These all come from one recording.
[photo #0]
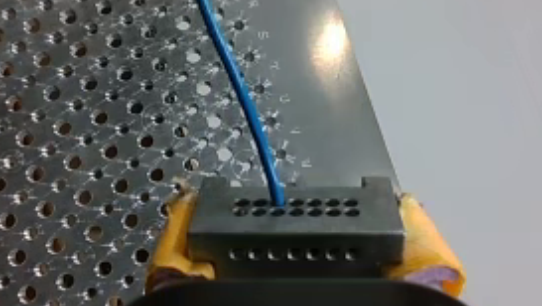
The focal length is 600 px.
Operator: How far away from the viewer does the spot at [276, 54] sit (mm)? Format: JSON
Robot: {"result_mm": 349}
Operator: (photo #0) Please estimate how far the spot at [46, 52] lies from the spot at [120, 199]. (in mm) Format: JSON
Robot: {"result_mm": 92}
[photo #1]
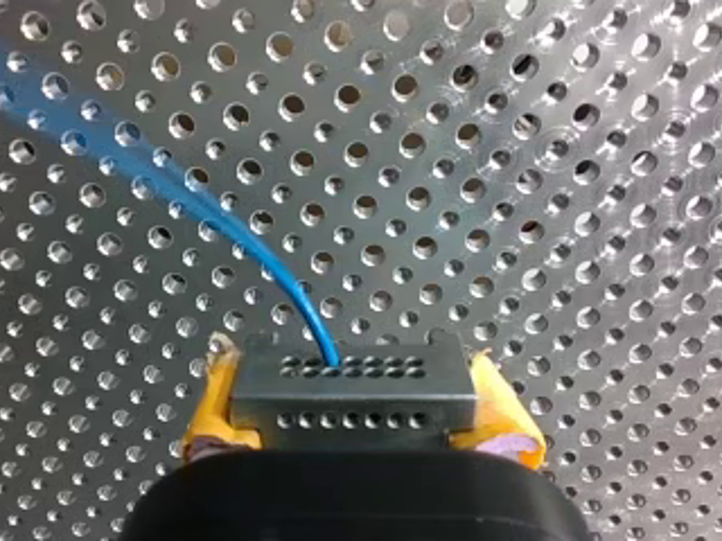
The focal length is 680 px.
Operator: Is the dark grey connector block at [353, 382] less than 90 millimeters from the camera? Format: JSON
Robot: {"result": false}
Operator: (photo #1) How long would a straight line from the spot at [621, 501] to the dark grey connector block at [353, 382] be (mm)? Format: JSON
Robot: {"result_mm": 240}
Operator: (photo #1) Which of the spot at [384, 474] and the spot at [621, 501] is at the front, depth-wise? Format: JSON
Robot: {"result": "spot at [384, 474]"}
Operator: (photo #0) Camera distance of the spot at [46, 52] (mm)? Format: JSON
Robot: {"result_mm": 335}
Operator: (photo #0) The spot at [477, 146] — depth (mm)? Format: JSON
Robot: {"result_mm": 372}
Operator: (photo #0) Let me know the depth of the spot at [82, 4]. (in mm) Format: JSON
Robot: {"result_mm": 340}
